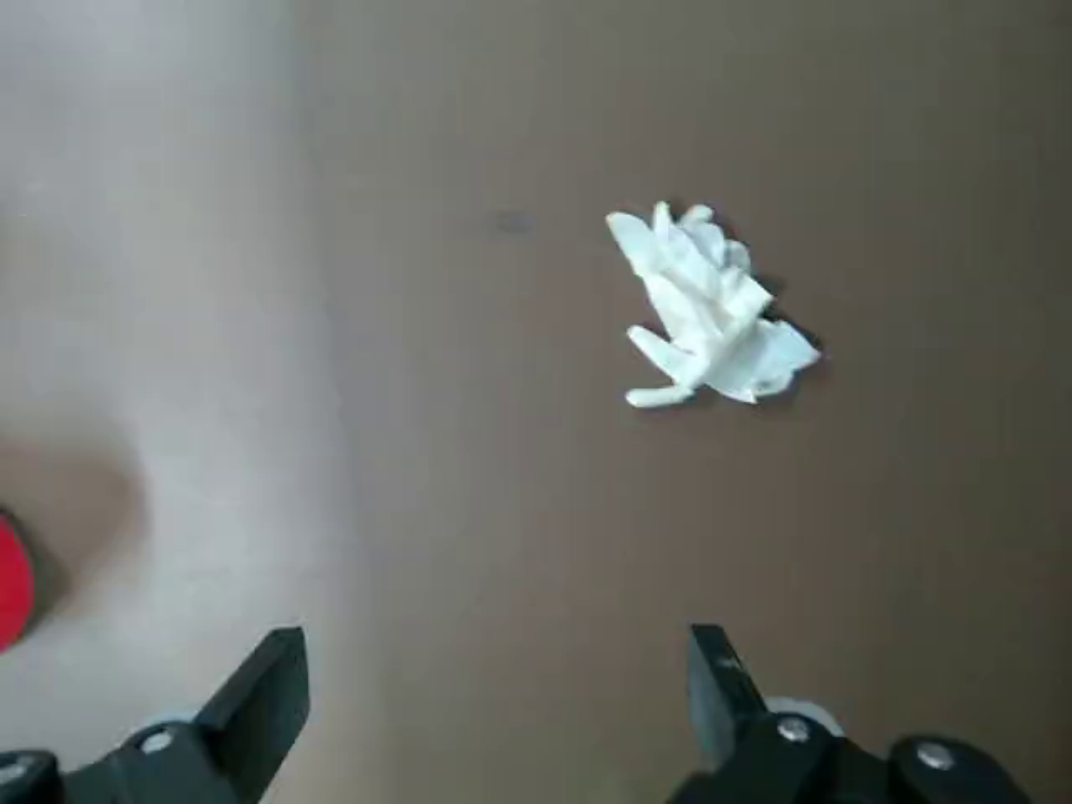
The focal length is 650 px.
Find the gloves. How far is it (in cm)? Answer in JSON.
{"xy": [714, 314], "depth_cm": 56.7}
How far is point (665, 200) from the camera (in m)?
0.57
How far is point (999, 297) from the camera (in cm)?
57.3
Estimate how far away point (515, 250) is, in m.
0.58
